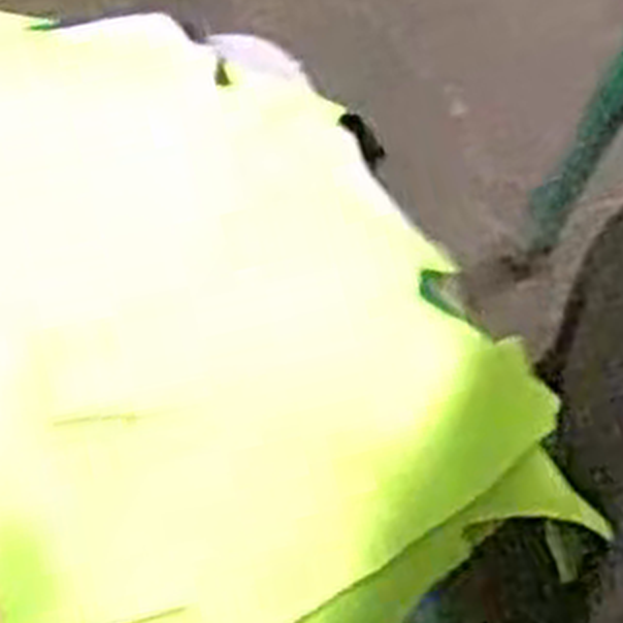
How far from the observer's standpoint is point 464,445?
1.862 feet

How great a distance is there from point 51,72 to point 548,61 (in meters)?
0.513

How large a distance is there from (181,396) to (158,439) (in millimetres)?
19

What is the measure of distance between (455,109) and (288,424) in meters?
0.496

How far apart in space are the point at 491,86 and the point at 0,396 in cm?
56.1

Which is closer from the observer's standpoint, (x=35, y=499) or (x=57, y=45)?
(x=35, y=499)

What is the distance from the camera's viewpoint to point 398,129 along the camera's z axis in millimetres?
1039

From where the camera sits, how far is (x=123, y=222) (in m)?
0.577

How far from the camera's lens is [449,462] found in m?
0.566

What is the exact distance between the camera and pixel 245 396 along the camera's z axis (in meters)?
0.567

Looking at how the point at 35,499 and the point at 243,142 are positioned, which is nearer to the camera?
the point at 35,499

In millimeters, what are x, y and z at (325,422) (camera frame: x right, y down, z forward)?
(5, 42, 566)

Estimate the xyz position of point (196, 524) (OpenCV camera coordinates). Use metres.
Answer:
(-0.042, 0.078, 0.546)

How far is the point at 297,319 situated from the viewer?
0.575m

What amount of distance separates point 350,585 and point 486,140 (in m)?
0.513

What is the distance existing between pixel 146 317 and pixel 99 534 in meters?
0.084

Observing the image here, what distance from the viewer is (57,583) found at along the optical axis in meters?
0.527

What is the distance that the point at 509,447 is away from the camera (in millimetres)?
568

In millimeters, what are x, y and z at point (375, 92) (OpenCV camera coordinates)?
(46, -156, 1045)

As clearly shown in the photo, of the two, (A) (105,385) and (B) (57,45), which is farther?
(B) (57,45)

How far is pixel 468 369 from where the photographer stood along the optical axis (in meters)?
0.570
